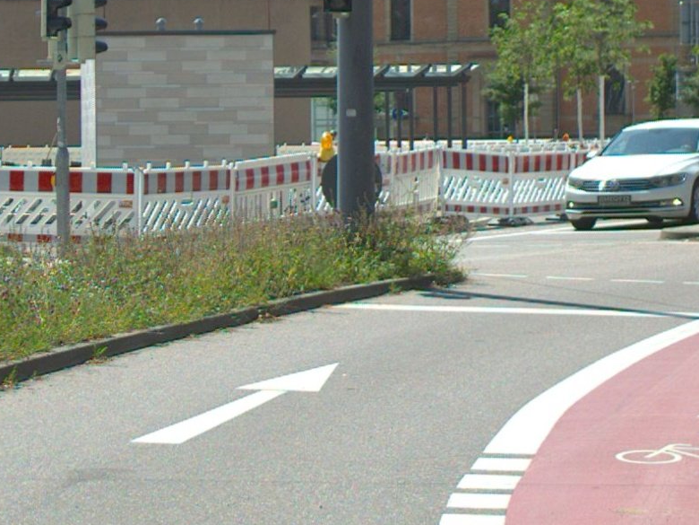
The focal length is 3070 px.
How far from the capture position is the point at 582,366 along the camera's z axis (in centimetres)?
2008

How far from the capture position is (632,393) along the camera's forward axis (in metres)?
18.0

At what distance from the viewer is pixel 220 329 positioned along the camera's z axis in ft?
71.3

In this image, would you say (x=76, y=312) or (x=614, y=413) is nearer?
(x=614, y=413)

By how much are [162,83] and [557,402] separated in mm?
29280

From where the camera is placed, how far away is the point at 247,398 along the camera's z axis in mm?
17346

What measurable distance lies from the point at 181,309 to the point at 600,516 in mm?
9076

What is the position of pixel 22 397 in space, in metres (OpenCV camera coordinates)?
(-1.84, 0.75, 17.23)

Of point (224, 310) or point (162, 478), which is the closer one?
point (162, 478)

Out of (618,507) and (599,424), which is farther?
(599,424)

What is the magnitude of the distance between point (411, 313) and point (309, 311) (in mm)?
1058

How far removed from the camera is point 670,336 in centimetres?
2267

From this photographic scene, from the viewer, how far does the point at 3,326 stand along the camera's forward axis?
1802cm

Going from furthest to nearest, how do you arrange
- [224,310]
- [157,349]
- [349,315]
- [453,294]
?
[453,294], [349,315], [224,310], [157,349]

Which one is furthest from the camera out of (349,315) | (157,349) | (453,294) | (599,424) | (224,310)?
(453,294)

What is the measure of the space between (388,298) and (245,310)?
10.8 feet

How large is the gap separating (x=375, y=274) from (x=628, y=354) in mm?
6041

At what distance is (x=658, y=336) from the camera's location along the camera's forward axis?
2258cm

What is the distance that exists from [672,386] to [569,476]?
4778 mm

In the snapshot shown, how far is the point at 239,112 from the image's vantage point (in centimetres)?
4628

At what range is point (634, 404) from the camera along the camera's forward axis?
57.2ft

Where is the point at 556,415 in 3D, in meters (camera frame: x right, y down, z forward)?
(1.12, 0.82, 16.76)

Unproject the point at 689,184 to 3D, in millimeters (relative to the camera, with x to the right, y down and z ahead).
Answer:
(4563, -1041, 41683)
